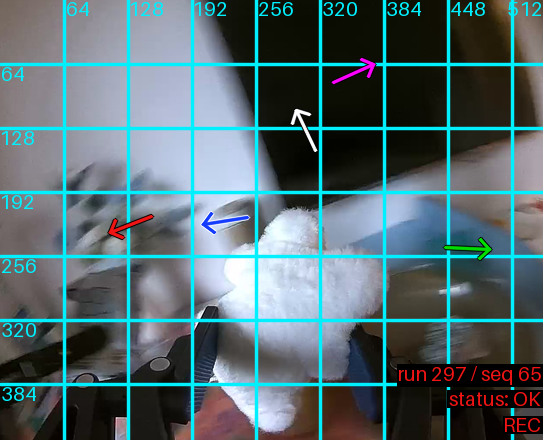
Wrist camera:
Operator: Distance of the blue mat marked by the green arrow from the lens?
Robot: Approx. 36.3 centimeters.
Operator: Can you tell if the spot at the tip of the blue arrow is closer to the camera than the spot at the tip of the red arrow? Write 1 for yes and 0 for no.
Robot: 0
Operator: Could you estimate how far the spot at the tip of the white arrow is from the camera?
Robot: Approx. 42.0 centimeters.
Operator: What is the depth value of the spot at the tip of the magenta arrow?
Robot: Approx. 40.7 centimeters.
